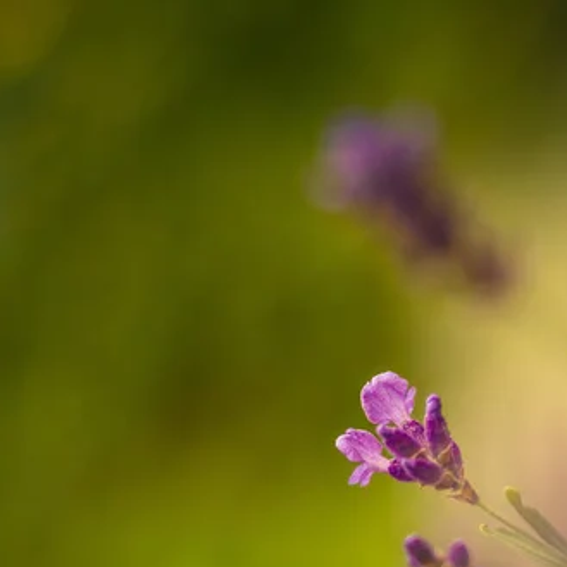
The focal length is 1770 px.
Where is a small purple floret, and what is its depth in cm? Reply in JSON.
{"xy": [405, 442], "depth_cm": 30.3}
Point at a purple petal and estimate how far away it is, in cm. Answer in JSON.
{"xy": [436, 426], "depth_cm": 30.3}
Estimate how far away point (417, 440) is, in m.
0.304
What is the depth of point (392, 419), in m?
0.309
